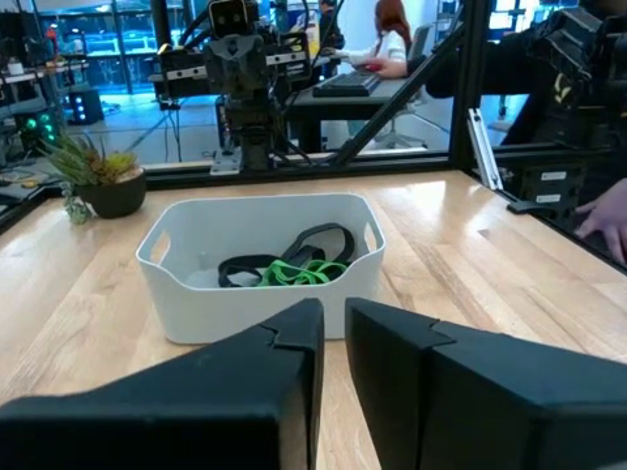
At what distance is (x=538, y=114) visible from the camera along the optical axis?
37.14 inches

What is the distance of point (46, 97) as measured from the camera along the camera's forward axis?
369.9cm

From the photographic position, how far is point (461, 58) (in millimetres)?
700

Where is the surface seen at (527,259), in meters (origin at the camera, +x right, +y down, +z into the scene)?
(0.229, 0.026, 0.466)

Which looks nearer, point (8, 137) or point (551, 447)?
point (551, 447)

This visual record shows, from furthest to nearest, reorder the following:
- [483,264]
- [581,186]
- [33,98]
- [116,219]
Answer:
1. [33,98]
2. [581,186]
3. [116,219]
4. [483,264]

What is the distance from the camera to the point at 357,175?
0.745 m

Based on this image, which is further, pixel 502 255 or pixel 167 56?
pixel 167 56

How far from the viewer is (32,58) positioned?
11.572ft

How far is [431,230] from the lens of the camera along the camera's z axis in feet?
1.762

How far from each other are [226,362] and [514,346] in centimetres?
3.8

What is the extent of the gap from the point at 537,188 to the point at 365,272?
23.81 inches

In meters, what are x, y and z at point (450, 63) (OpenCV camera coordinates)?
(0.237, -0.300, 0.754)

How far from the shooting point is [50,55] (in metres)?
3.594

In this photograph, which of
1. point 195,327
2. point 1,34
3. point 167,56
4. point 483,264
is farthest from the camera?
point 1,34

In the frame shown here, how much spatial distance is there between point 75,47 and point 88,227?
13.136 ft

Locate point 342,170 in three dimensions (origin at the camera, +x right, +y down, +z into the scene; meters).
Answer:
(0.049, -0.112, 0.740)

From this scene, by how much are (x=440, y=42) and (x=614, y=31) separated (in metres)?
0.263

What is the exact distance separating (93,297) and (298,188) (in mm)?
372

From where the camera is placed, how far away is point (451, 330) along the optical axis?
0.068m

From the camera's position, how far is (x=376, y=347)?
76 mm

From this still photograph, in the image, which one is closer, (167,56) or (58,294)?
(58,294)

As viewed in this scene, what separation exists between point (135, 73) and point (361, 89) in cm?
342.6
